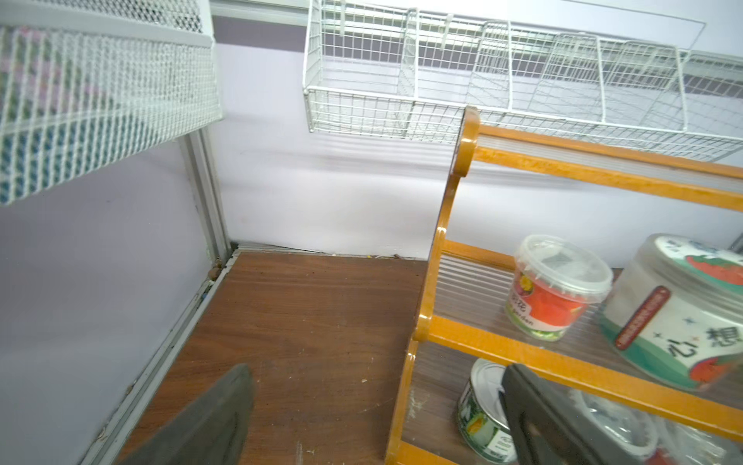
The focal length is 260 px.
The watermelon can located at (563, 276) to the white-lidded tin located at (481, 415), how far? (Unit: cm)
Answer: 15.4
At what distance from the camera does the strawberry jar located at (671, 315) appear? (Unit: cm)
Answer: 20.3
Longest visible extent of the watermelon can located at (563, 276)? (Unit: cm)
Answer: 8.3
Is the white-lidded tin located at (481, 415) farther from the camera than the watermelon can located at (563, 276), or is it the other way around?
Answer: white-lidded tin
